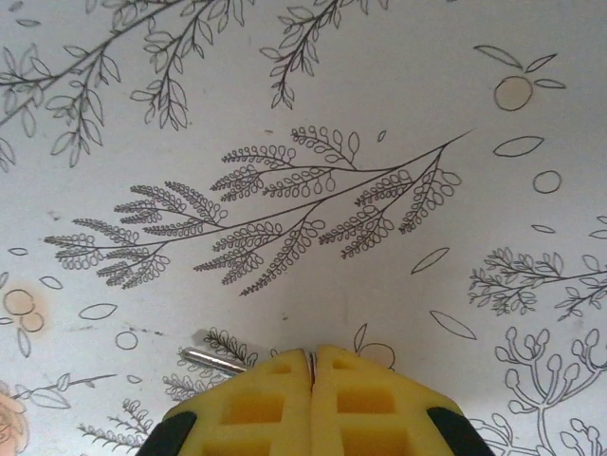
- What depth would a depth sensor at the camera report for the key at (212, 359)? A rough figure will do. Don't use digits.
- ten centimetres
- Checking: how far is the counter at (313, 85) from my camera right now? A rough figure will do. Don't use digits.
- nine centimetres
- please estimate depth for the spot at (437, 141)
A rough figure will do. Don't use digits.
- nine centimetres
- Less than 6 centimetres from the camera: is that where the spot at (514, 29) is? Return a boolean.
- false
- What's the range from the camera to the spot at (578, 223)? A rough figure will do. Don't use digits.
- nine centimetres
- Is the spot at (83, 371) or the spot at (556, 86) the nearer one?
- the spot at (556, 86)
